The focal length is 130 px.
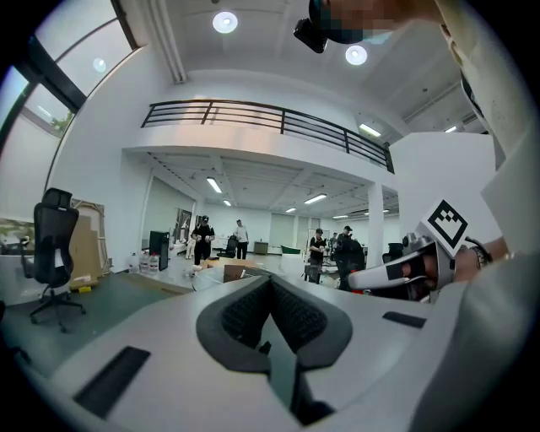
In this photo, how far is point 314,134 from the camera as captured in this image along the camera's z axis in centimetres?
268.2

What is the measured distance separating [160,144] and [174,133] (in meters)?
0.338

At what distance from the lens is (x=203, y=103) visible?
2303 millimetres

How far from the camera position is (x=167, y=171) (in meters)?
3.298

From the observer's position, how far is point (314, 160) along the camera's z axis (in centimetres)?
230.9

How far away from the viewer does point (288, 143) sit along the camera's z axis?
2260mm

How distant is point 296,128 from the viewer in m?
2.611

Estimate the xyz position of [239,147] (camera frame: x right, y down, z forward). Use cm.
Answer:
(-55.7, -121.1, 208.2)

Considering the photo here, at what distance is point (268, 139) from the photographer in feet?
7.211

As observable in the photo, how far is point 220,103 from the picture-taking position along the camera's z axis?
2.378m

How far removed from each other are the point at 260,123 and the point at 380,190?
3303 millimetres

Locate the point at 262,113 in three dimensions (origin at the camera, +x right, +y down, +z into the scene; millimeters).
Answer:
(-179, -2386, 2522)

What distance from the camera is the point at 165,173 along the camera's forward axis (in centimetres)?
323.7

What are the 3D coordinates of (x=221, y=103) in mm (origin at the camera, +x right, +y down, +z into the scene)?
(-1184, -2706, 2381)
